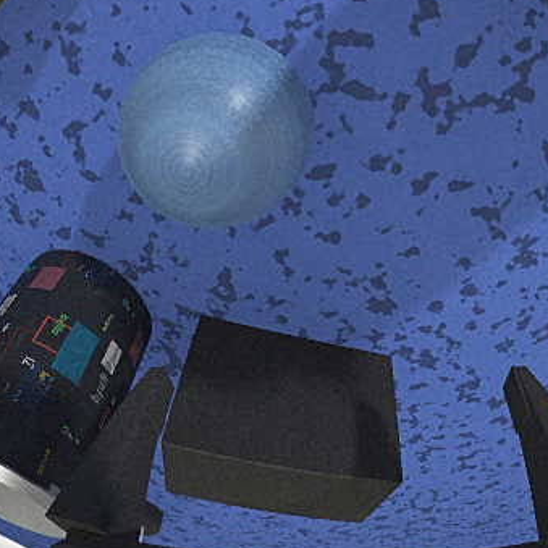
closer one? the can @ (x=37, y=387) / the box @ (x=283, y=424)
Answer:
can
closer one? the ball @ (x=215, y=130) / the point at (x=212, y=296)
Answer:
ball @ (x=215, y=130)
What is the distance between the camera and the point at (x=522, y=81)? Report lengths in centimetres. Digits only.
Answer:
12
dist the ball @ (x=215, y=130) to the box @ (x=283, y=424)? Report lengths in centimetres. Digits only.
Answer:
12
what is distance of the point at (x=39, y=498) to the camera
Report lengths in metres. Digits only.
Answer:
0.12
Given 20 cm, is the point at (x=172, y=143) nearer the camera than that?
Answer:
yes
